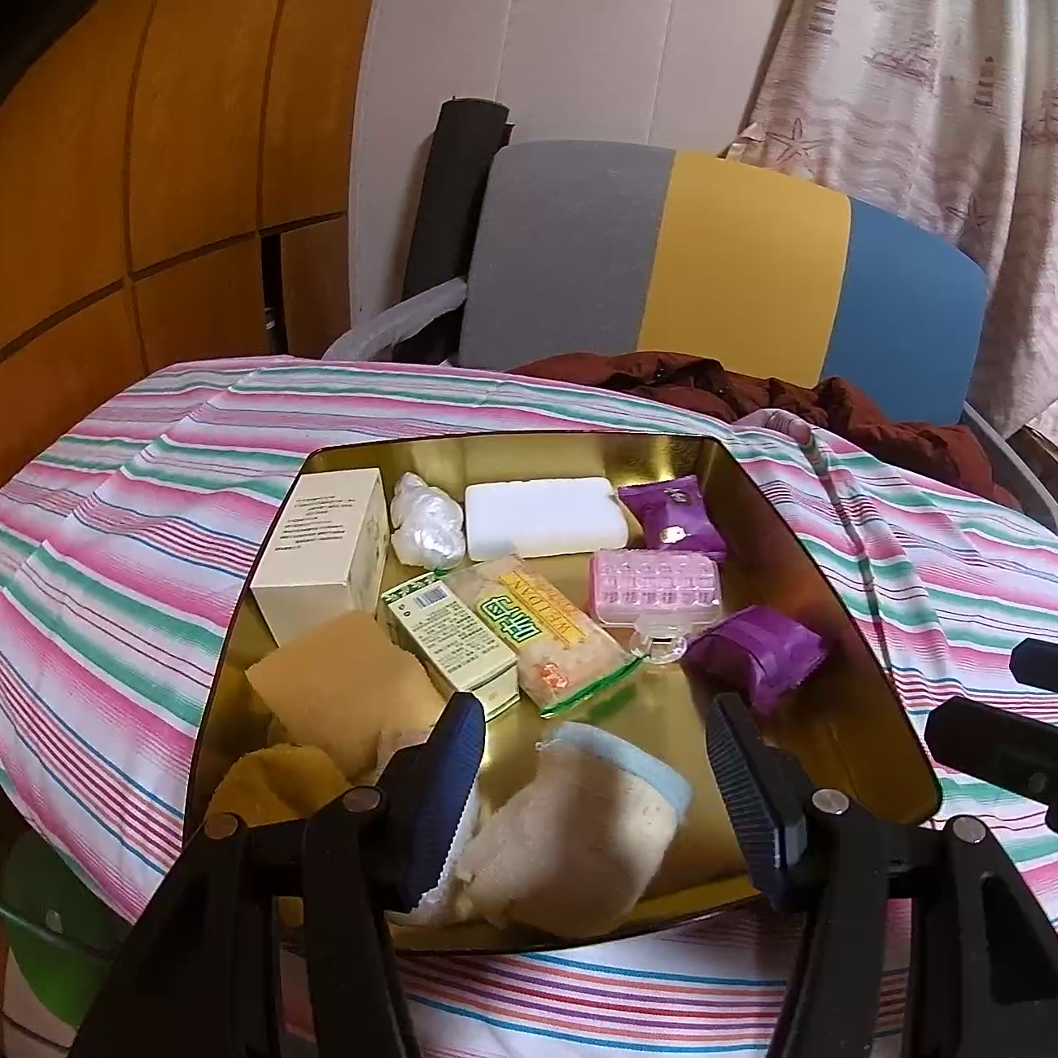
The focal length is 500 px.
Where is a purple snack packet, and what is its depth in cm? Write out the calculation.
Location: (671, 522)
Endpoints: (642, 536), (705, 510)
Size in the image = √((705 − 642)² + (536 − 510)²) = 68 px
Actual size ≈ 4.2 cm
Distance from the camera = focal length × actual size ÷ size in the image = 500 × 4.2 ÷ 68 = 30.9 cm
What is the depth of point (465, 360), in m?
1.00
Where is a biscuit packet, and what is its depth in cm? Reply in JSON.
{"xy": [549, 644], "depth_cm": 22.2}
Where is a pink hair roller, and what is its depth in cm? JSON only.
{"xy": [657, 588], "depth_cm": 24.6}
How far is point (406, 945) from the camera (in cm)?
11.3
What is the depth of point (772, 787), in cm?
8.0
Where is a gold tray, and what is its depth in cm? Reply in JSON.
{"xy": [802, 562], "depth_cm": 24.8}
